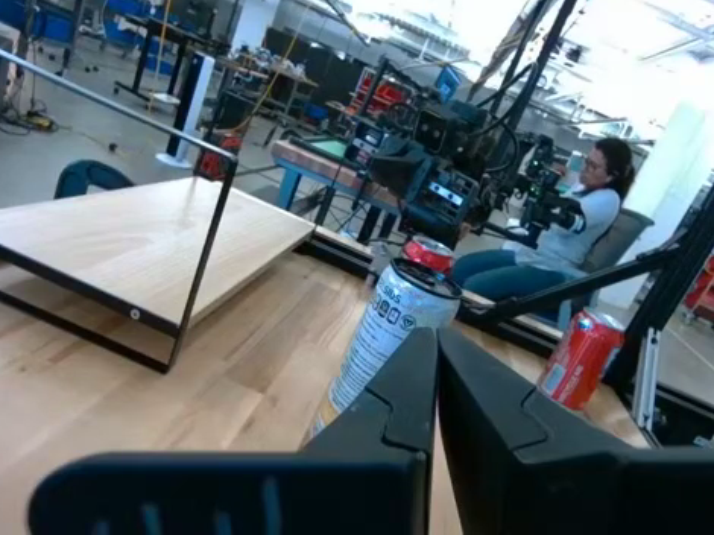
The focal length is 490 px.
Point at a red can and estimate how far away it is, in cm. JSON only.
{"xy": [590, 345], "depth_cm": 58.7}
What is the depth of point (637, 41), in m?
3.961
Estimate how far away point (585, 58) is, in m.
4.064
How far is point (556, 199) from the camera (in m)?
1.780
